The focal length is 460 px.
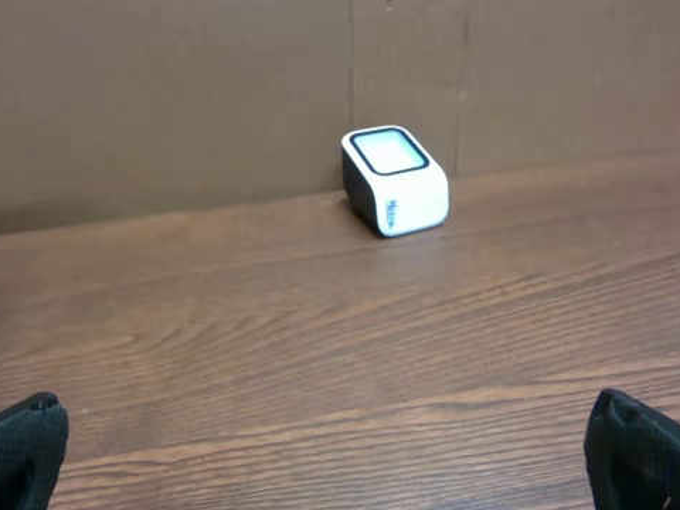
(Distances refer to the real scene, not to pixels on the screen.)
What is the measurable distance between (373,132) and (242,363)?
0.327m

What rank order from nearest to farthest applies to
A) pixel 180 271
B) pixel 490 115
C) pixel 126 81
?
pixel 180 271 < pixel 126 81 < pixel 490 115

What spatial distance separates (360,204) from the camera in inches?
21.23

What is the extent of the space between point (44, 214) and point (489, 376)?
579 millimetres

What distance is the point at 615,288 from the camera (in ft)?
1.369

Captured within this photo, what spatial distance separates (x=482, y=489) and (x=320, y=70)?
0.480 metres

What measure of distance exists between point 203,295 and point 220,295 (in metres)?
0.017

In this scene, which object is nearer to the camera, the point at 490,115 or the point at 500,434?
the point at 500,434

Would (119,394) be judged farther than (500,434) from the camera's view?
Yes

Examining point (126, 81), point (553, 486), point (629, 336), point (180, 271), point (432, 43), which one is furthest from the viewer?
point (432, 43)

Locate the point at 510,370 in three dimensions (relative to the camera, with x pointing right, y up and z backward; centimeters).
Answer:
(12.1, -8.3, -33.6)

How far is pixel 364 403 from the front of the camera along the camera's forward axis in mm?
313

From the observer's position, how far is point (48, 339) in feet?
1.245

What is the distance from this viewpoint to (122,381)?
33.4 centimetres

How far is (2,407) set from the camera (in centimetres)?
31.5

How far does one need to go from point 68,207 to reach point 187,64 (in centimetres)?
24.9

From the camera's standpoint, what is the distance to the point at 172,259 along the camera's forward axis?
49.0cm

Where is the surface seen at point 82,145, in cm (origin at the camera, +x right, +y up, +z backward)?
(-32.2, 13.8, -55.5)

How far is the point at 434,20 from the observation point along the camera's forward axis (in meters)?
0.560

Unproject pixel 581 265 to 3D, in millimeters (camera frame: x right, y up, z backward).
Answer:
(229, -10, -451)

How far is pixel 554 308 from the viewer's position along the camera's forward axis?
396 mm

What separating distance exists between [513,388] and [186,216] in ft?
1.427

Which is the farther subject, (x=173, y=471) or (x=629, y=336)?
(x=629, y=336)
